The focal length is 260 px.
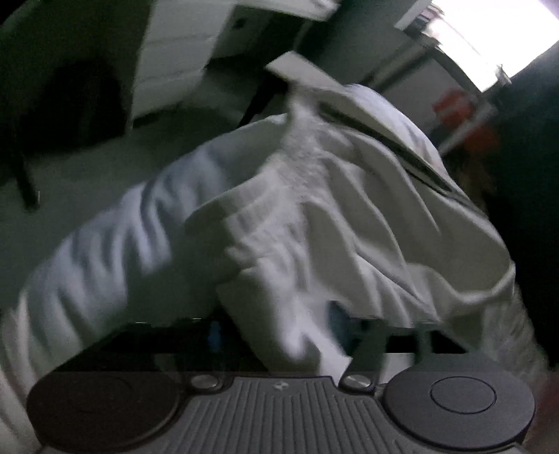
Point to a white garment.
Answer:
(314,195)

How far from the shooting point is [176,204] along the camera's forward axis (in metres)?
0.208

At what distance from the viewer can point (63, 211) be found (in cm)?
67.9

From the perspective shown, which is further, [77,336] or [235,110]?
[235,110]

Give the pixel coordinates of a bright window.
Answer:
(489, 27)

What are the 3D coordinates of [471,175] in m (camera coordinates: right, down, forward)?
(1.099, -0.389, 1.217)

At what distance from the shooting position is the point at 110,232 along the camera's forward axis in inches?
6.77

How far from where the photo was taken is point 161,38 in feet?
2.001

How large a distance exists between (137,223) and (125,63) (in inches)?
35.13

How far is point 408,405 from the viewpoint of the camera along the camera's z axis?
47mm

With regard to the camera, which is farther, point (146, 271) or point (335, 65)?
point (335, 65)

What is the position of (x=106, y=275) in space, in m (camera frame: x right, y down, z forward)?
(-0.127, 0.024, 0.152)

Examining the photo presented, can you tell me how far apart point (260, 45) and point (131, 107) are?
1224mm

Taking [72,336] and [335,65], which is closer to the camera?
[72,336]

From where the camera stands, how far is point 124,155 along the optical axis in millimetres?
900

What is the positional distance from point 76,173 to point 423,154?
45.78 inches

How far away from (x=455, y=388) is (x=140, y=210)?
0.232m

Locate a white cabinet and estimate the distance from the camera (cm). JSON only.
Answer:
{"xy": [175, 59], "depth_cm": 75.6}

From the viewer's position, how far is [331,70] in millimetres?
1588

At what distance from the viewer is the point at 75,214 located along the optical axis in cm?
70.3
